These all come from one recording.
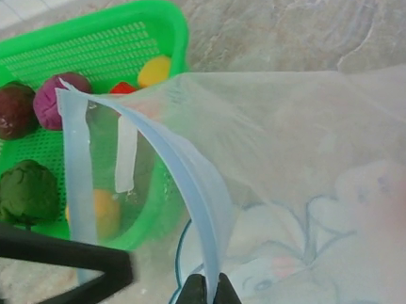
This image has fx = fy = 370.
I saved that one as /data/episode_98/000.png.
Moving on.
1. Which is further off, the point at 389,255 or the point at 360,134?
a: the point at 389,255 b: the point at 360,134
b
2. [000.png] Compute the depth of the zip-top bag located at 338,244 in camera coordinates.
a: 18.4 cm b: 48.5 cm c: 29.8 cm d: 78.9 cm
c
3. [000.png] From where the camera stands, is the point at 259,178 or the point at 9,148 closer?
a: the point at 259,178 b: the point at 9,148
a
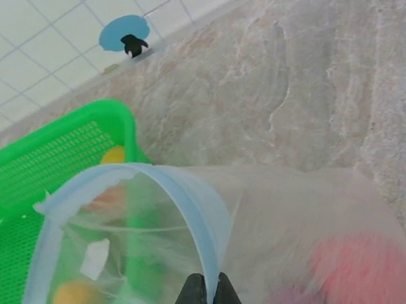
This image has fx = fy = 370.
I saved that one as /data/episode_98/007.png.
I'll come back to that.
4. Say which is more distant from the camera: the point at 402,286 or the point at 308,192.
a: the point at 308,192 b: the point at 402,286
a
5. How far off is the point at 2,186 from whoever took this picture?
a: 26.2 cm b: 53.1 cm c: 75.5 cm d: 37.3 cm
b
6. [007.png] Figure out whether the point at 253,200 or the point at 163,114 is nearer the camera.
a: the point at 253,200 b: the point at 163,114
a
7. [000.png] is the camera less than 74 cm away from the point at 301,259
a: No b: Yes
b
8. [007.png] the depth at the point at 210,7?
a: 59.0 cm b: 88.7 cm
a
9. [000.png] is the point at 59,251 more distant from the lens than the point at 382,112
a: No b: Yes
a
